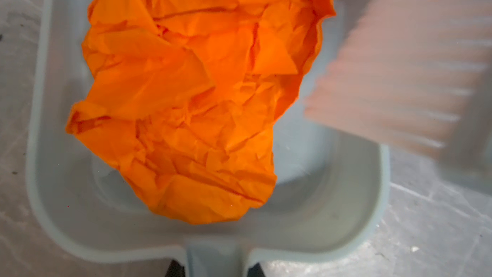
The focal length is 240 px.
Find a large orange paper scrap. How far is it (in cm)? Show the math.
Position in the image: (209, 7)
Endpoints: (87, 34), (302, 76)
Size in the image = sqrt((302 - 87)**2 + (76 - 34)**2) = 219 px
True size ~ 8.1 cm
Depth = focal length * true size / size in the image = 240 * 8.1 / 219 = 8.9 cm
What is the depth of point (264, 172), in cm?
8.5
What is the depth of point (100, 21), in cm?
8.5
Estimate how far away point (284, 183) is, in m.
0.103
